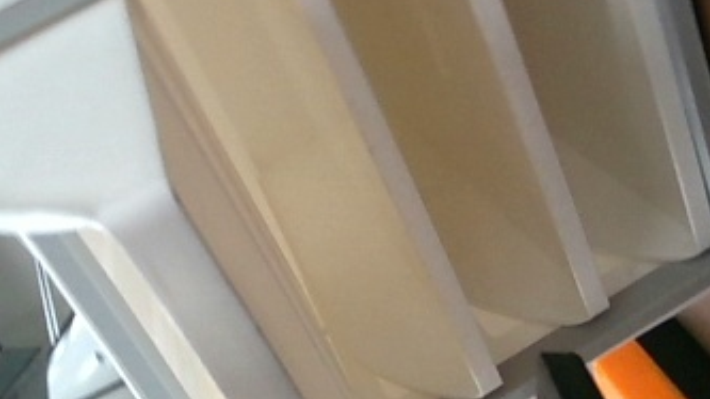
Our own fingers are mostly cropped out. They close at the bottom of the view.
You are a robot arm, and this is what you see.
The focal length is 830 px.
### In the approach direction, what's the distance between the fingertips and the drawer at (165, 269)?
~11 millimeters

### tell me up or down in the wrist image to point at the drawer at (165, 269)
up

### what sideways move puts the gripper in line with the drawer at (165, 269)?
left 27 millimeters

